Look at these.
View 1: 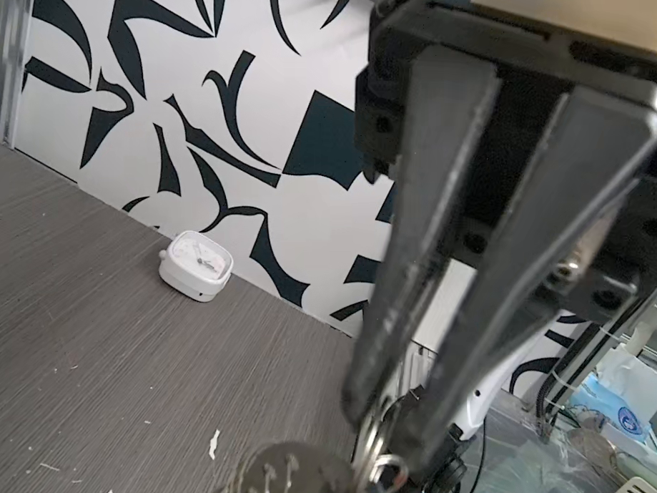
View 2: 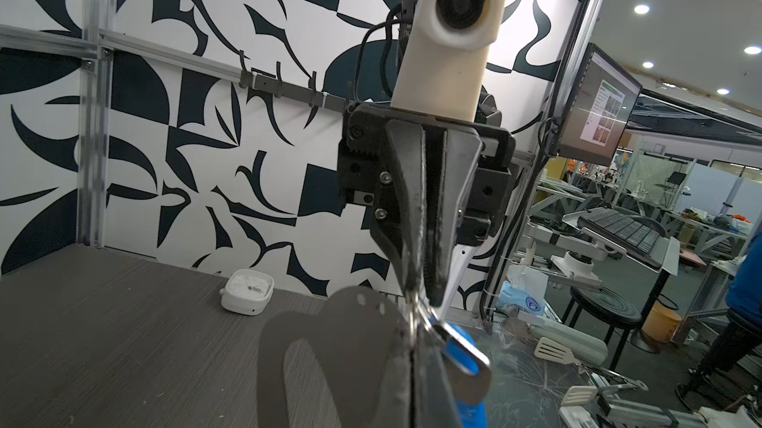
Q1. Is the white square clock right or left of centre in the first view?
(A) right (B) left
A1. (B) left

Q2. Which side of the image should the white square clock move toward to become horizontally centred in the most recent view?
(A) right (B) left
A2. (A) right

